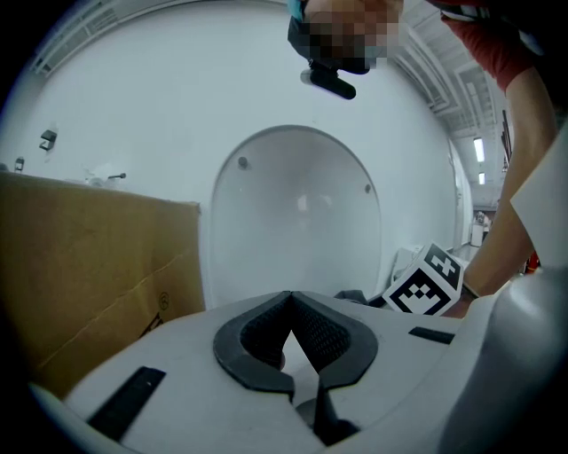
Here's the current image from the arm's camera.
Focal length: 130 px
<question>Give me the depth of the lid at (302, 222). (Unit: millimetres) Return JSON.</question>
<answer>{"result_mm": 238}</answer>
<question>pixel (401, 292) or pixel (374, 241) nearer to camera
Return JSON.</question>
<answer>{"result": "pixel (401, 292)"}</answer>
<question>How far away from the viewer does pixel (366, 240) sit (millimetres)? Return JSON.</question>
<answer>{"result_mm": 275}</answer>
<question>What depth would a depth sensor at the camera report for pixel (190, 215) (millimetres)? Return JSON.</question>
<answer>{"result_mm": 311}</answer>
